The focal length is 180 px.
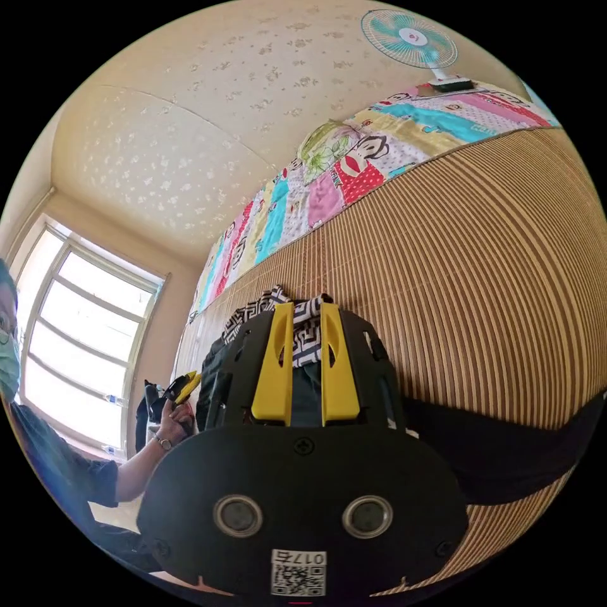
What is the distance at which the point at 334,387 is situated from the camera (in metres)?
0.07

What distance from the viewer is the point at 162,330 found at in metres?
1.37

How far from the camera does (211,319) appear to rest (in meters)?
0.69

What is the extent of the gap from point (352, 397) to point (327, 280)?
26.4 cm

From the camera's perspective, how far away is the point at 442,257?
0.18 metres

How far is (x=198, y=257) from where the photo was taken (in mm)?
1660

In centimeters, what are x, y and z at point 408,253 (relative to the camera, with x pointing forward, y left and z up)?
(21.5, -14.6, 7.7)

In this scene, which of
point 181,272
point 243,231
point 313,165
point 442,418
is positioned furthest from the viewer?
point 181,272

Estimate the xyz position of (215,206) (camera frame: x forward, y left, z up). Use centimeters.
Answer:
(115.3, 69.1, 79.9)

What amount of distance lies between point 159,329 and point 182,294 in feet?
1.42

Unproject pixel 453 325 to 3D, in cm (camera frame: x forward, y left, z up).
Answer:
(14.7, -15.8, -1.8)

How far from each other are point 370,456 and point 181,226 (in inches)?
73.66

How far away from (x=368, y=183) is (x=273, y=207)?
0.50 m

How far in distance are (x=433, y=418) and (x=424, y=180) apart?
362 millimetres

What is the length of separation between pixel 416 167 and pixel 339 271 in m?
0.28

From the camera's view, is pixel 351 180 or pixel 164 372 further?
pixel 164 372

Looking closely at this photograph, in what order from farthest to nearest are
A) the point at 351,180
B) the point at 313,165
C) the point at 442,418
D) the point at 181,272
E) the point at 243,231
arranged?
the point at 181,272, the point at 243,231, the point at 313,165, the point at 351,180, the point at 442,418

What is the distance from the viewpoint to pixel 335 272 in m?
0.31

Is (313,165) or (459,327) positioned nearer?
(459,327)

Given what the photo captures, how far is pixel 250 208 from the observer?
1039 mm

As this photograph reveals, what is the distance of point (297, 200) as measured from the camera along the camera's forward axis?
57.8cm

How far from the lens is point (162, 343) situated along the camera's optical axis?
1.34 m

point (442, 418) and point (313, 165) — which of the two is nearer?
point (442, 418)
